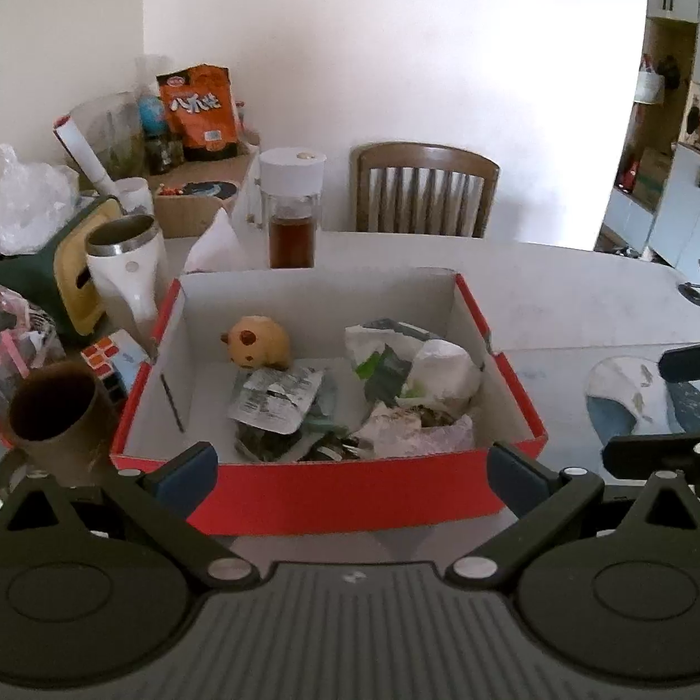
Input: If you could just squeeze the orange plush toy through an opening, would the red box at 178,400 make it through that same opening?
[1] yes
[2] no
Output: [2] no
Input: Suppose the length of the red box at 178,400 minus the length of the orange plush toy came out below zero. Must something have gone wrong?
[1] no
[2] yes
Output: [2] yes
